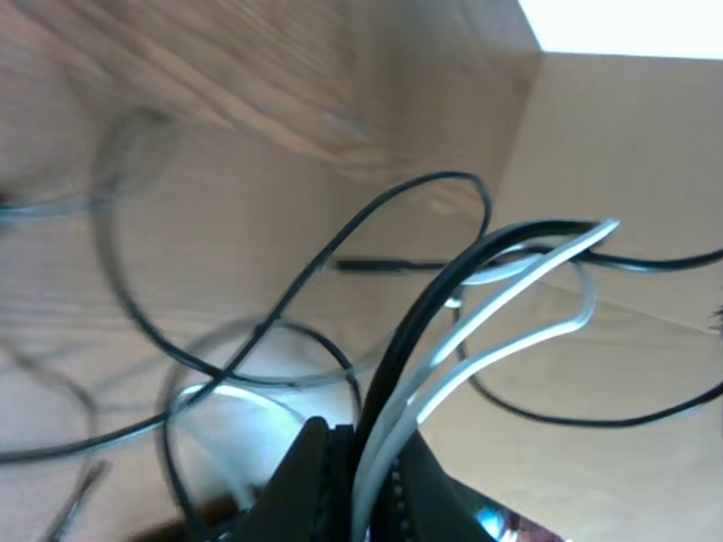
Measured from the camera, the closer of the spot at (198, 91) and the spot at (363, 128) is the spot at (198, 91).
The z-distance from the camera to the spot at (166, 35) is 12.7 inches.
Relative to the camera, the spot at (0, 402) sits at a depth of 12.1 inches.
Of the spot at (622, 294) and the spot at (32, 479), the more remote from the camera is the spot at (622, 294).
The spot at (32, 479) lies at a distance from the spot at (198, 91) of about 11.8 inches.
